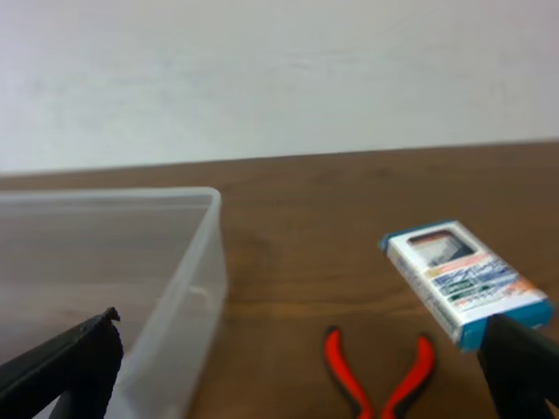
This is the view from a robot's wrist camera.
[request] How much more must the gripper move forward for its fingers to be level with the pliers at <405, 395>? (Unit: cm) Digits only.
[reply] 10.2
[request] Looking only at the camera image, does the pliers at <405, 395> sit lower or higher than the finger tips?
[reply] lower
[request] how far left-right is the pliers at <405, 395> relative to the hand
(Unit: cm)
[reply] 7.1 to the right
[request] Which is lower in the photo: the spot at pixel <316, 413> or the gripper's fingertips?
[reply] the spot at pixel <316, 413>
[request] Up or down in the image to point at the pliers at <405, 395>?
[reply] down
